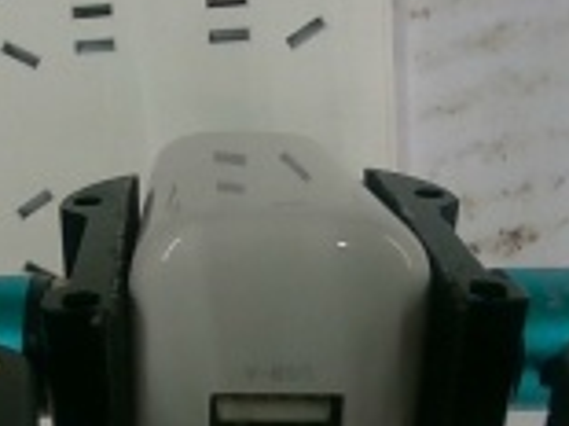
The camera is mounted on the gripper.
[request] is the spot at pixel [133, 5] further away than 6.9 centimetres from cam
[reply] Yep
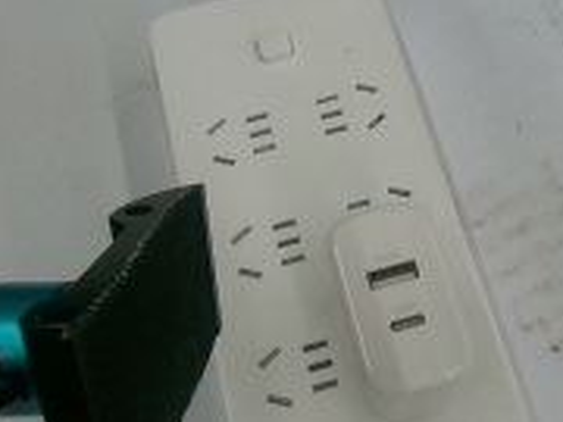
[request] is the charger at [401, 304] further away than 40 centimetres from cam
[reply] Nope
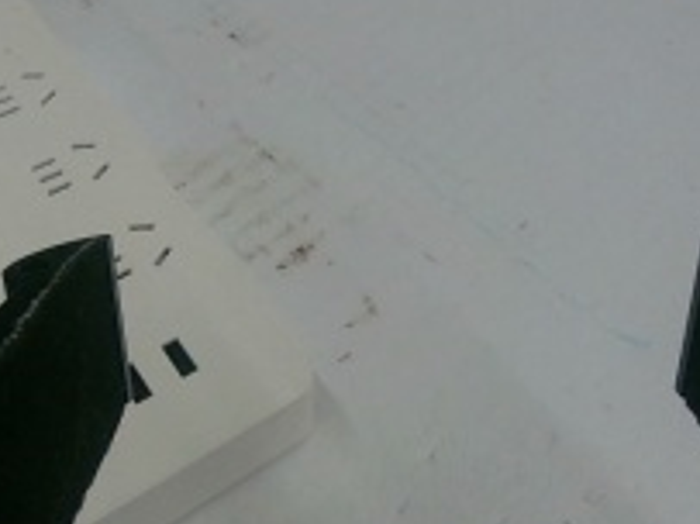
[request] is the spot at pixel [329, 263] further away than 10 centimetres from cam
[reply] Yep
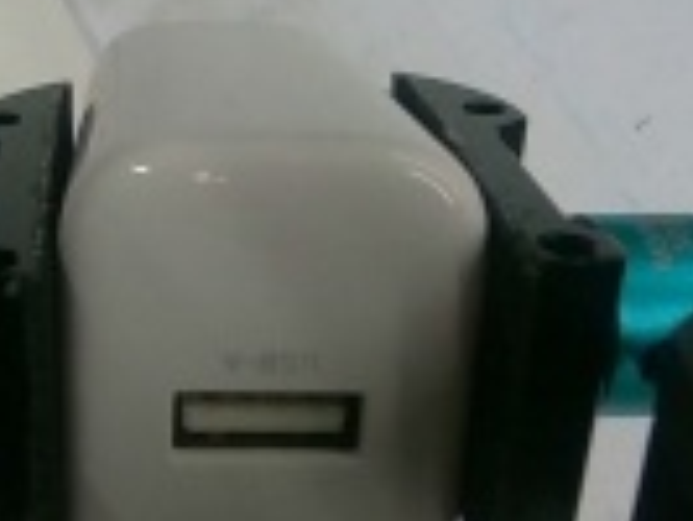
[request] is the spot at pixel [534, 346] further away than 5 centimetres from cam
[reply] Yep
